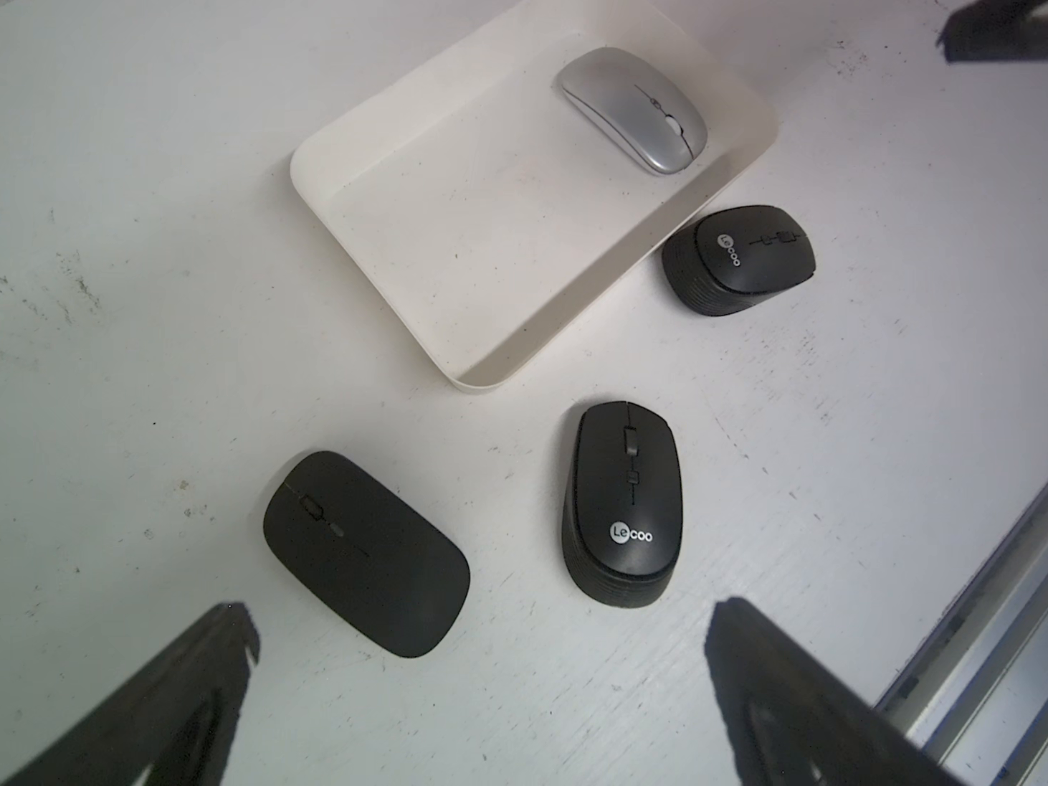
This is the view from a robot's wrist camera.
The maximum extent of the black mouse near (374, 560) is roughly 11.0 cm.
